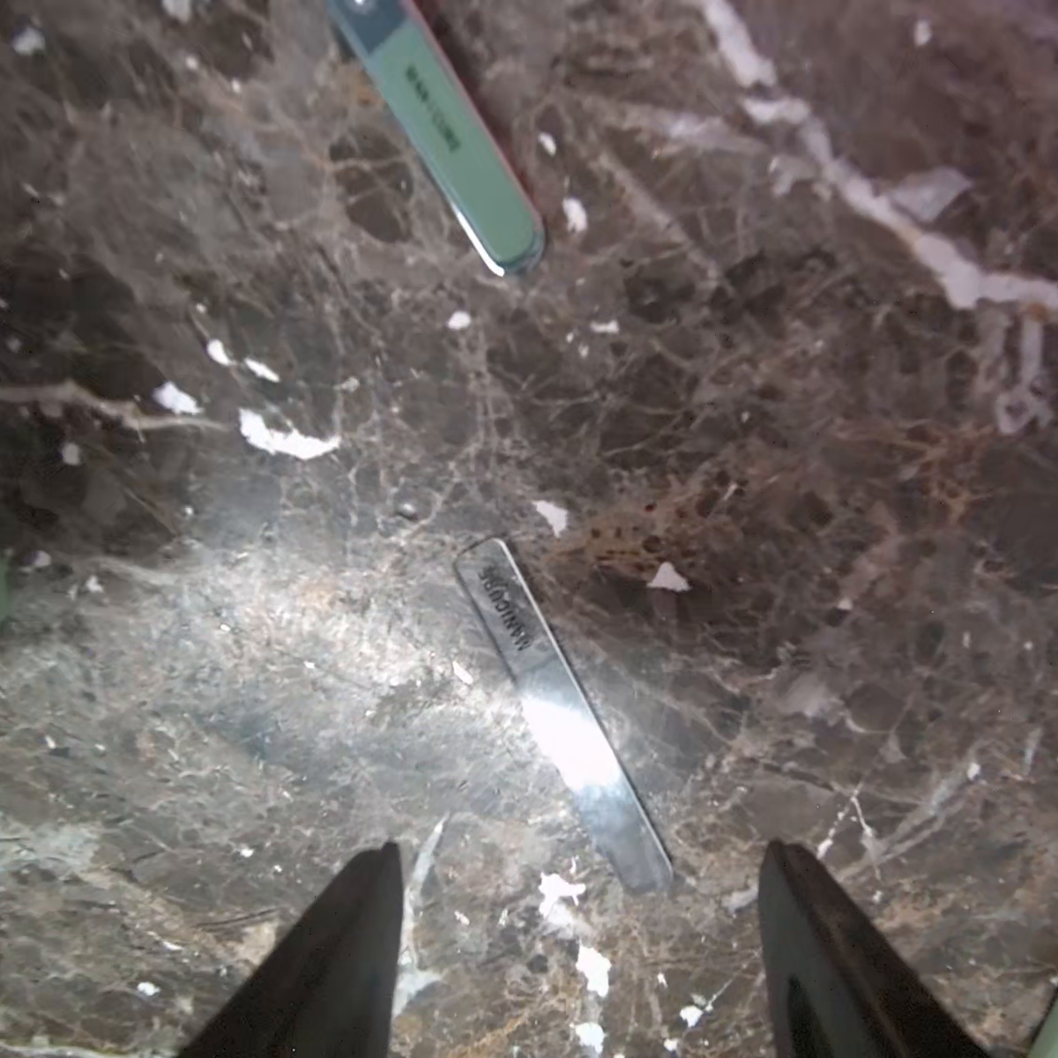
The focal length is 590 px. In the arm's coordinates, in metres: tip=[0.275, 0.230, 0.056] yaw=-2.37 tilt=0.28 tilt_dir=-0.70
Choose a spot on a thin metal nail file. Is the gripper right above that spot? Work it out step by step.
Thin metal nail file: pixel (562, 713)
Going straight down, the gripper lands at: (581, 739)
Offset right in the image ~ -0.004 m
Offset up in the image ~ 0.006 m
Image right, in the arm's axes = (cos(yaw), sin(yaw)) = (cos(-2.37), sin(-2.37)) = (-0.717, -0.697)
Image up, in the arm's axes = (-sin(yaw), cos(yaw)) = (0.697, -0.717)
Move = offset right * image right + offset up * image up = -0.004 * (-0.717, -0.697) + 0.006 * (0.697, -0.717) = (0.007, -0.002) m
New position = tip + move = (0.275, 0.230) + (0.007, -0.002) = (0.282, 0.228) m
Distance to move = sqrt(0.007**2 + (-0.002)**2) = 0.007 m
Lined up (within 0.02 m)? 0.007 < 0.02, so yes
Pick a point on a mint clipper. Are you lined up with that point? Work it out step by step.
Mint clipper: pixel (461, 148)
Going straight down, the gripper lands at: (581, 739)
Offset right in the image ~ -0.023 m
Offset up in the image ~ 0.111 m
Image right, in the arm's axes = (cos(yaw), sin(yaw)) = (cos(-2.37), sin(-2.37)) = (-0.717, -0.697)
Image up, in the arm's axes = (-sin(yaw), cos(yaw)) = (0.697, -0.717)
Move = offset right * image right + offset up * image up = -0.023 * (-0.717, -0.697) + 0.111 * (0.697, -0.717) = (0.094, -0.064) m
New position = tip + move = (0.275, 0.230) + (0.094, -0.064) = (0.369, 0.166) m
Distance to move = sqrt(0.094**2 + (-0.064)**2) = 0.114 m
Lined up (within 0.02 m)? 0.114 >= 0.02, so no
